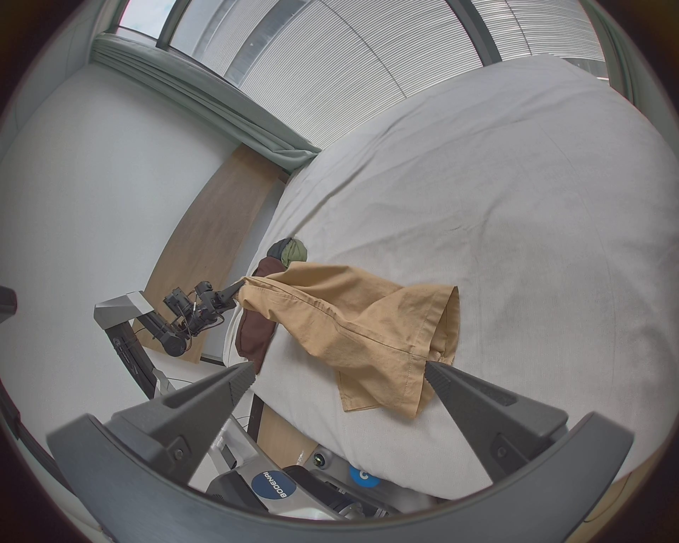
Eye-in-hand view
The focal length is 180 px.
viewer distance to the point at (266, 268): 69.5cm
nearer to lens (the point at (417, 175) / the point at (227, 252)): The point at (417, 175)
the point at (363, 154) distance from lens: 69.3cm
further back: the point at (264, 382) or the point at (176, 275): The point at (176, 275)
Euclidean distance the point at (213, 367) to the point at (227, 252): 67.7cm
